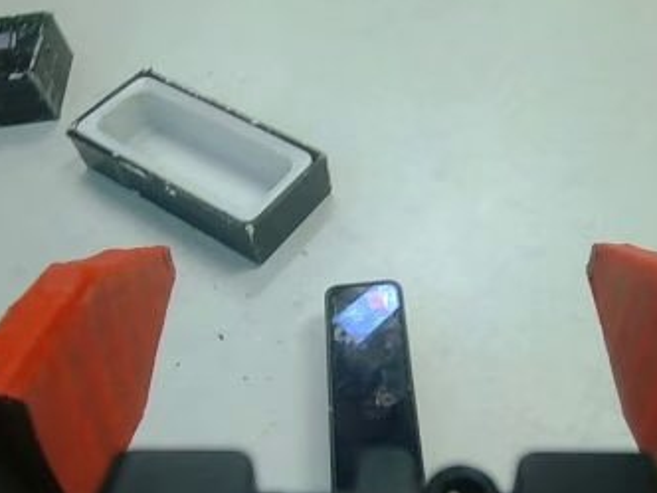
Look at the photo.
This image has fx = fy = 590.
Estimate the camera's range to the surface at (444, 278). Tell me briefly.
Along the camera's viewing axis, the surface at (444, 278) is 21.8 cm out.
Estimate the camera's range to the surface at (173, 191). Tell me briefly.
Along the camera's viewing axis, the surface at (173, 191) is 23.3 cm out.
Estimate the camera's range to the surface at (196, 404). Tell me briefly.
Along the camera's viewing axis, the surface at (196, 404) is 19.9 cm out.
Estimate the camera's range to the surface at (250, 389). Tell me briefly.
Along the camera's viewing axis, the surface at (250, 389) is 20.0 cm out.
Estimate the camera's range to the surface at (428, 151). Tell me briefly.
Along the camera's viewing axis, the surface at (428, 151) is 25.8 cm out.
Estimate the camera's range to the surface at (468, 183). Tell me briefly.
Along the camera's viewing axis, the surface at (468, 183) is 24.5 cm out.
